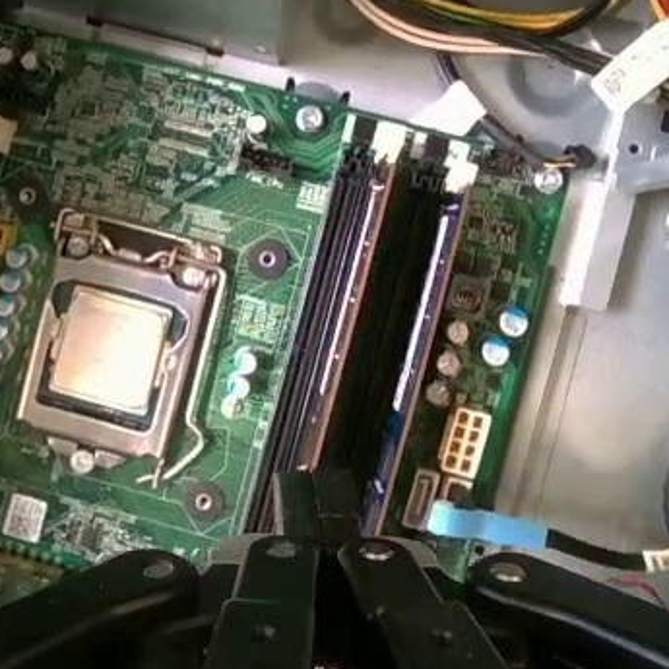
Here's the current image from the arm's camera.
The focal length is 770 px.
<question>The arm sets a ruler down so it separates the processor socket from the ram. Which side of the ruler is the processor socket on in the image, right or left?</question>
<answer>left</answer>
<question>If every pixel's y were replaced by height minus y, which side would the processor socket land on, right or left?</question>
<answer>left</answer>
